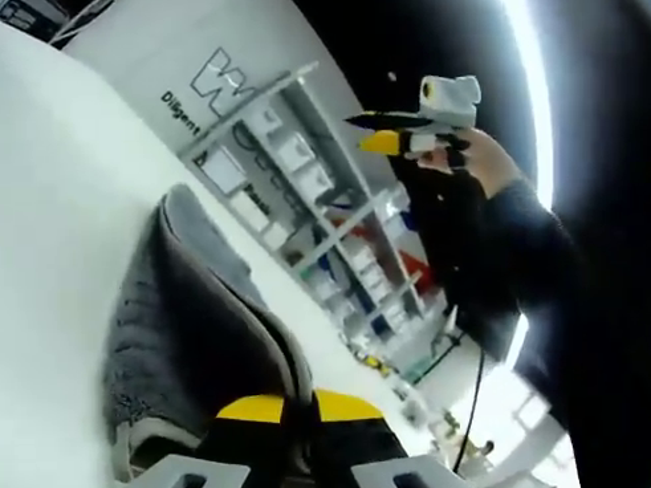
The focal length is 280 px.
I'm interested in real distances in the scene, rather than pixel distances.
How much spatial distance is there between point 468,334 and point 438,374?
3.886 feet

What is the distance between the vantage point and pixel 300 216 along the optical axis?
3.480 meters

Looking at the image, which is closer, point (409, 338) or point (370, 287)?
point (370, 287)

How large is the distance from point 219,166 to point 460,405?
243.67 inches

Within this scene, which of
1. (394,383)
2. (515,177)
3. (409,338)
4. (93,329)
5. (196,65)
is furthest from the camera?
(409,338)

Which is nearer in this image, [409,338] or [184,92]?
[184,92]

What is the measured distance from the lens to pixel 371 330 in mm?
4550

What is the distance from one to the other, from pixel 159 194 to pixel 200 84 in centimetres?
262.8

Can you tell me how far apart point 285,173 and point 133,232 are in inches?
89.66

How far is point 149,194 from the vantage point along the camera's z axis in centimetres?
32.2

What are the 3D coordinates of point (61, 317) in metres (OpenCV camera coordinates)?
(-0.111, 0.029, 0.076)

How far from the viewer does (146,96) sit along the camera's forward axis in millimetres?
2033

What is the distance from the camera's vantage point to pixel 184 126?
2390 millimetres

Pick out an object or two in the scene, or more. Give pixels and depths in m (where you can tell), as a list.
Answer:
- lettered white panel (211, 76): 2.291 m
- grey towel (178, 320)

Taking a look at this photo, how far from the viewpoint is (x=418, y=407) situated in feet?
3.208

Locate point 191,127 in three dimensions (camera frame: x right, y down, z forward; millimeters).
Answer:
(-1303, -1201, 2426)

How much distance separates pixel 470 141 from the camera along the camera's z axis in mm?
327

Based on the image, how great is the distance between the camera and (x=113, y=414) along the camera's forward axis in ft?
0.226
